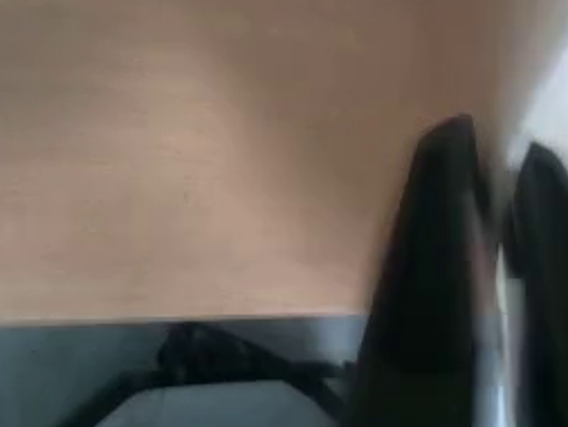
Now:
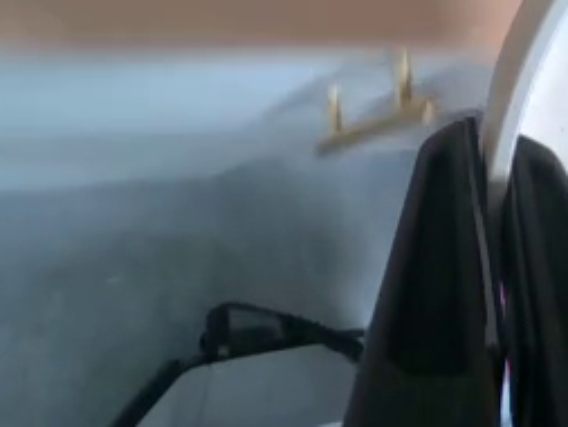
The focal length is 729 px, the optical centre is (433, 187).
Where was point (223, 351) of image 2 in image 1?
[179, 373]
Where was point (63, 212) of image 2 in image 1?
hidden
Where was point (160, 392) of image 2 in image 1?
[106, 410]
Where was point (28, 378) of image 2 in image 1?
out of view
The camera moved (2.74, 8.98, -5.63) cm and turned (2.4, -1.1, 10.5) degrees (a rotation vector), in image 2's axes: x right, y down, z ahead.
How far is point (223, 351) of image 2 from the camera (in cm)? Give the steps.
Same point in image 1: (179, 373)
Lens distortion: small
With the camera's turn undone = (179, 373) rotated by (-2.4, 1.1, -10.5) degrees = (232, 447)
Shift in y = 447 - 351 = 96 px
Pixels from centre = 447 - 187 = 260 px
Depth = (focal length * move down - pixels from centre * move ahead) / shift = (729 * 8.98 - 260 * (-5.63)) / 96 = (6546.42 - (-1463.8)) / 96 = 8010.22 / 96 = 83.4 cm
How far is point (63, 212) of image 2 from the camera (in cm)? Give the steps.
Same point in image 1: hidden, so can't triangulate
Estimated depth ≈ 82.5 cm
